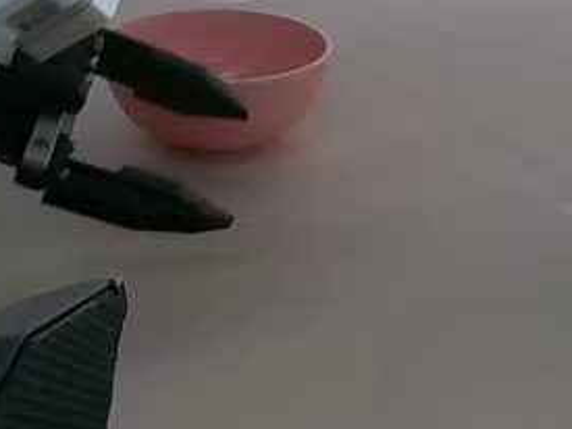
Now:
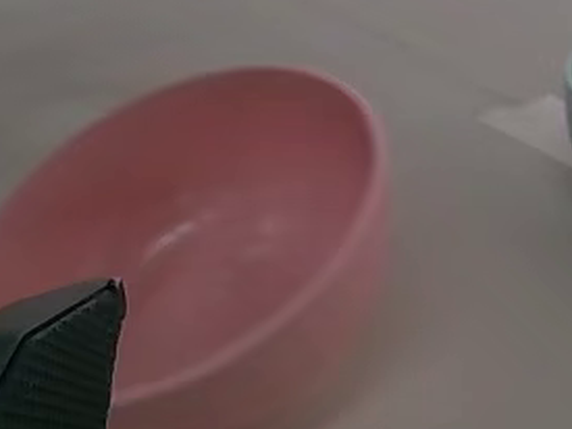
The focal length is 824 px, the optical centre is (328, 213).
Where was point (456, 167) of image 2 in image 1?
[539, 259]
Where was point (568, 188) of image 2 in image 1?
out of view
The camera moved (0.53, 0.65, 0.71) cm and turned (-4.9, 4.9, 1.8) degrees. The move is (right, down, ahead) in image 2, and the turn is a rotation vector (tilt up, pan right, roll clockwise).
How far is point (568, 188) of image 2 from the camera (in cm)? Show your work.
Match in image 1: out of view, so can't triangulate
Estimated depth ≈ 35.5 cm
